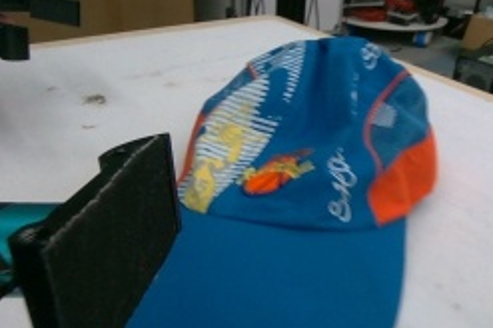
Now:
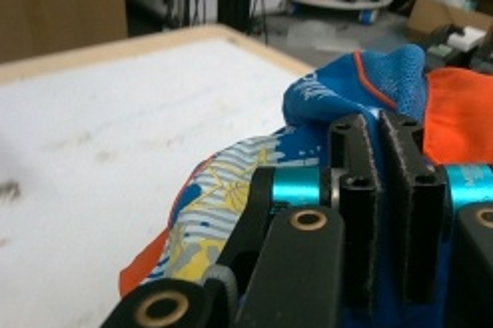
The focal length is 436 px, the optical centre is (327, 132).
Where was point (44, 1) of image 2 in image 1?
[125, 21]
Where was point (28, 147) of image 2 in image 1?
[112, 77]
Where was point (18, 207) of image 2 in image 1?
[104, 108]
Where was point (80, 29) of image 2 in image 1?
hidden
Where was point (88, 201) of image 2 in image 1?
[157, 109]
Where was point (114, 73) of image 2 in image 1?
[182, 37]
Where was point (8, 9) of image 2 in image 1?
[96, 28]
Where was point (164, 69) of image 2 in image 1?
[224, 36]
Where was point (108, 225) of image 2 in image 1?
[172, 123]
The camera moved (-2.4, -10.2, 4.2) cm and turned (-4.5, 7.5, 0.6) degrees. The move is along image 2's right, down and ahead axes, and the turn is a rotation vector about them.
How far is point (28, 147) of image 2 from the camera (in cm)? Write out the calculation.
Same point in image 1: (112, 77)
Lens distortion: small
With the camera's turn undone = (112, 77) rotated by (4.5, -7.5, -0.6) degrees = (31, 39)
Disparity in y = 39 - 147 = -108 px
Pixels from centre = 39 - 132 = -93 px
Depth = (focal length · move down - pixels from centre · move ahead) / disparity = (436 · (-10.2) - (-93) · 4.2) / (-108) = (-4447.2 - (-390.6)) / (-108) = -4056.6 / (-108) = 37.6 cm
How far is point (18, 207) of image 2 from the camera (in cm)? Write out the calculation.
Same point in image 1: (104, 108)
Lens distortion: small
With the camera's turn undone = (104, 108) rotated by (4.5, -7.5, -0.6) degrees = (24, 73)
Disparity in y = 73 - 207 = -134 px
Pixels from centre = 73 - 132 = -59 px
Depth = (focal length · move down - pixels from centre · move ahead) / disparity = (436 · (-10.2) - (-59) · 4.2) / (-134) = (-4447.2 - (-247.8)) / (-134) = -4199.4 / (-134) = 31.3 cm
